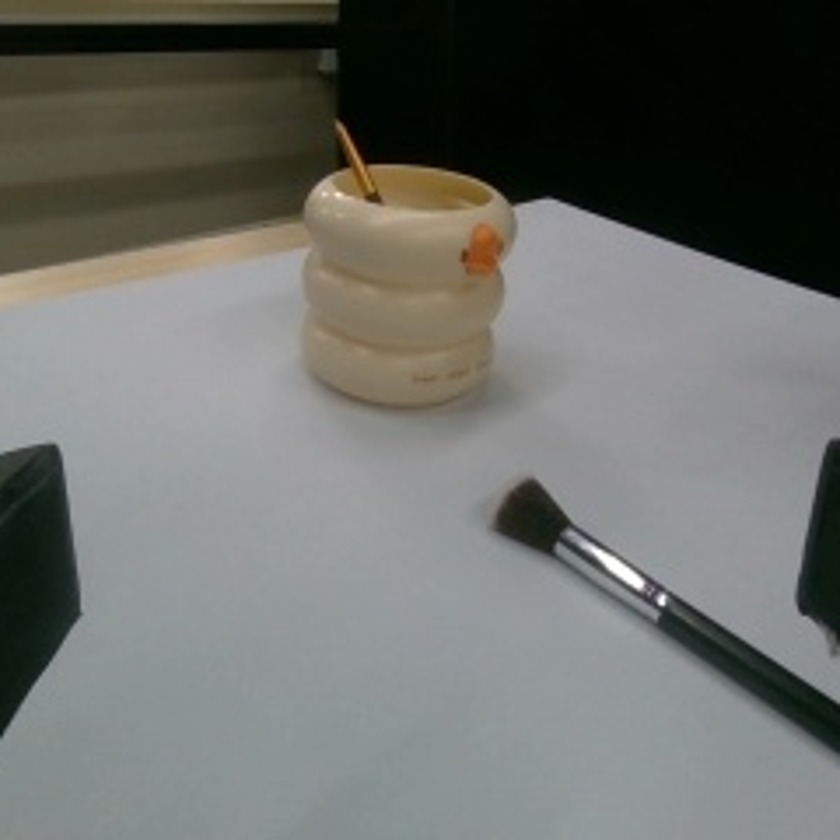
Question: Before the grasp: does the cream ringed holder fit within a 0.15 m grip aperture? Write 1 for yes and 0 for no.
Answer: 1

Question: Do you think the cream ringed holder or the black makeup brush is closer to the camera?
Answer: black makeup brush

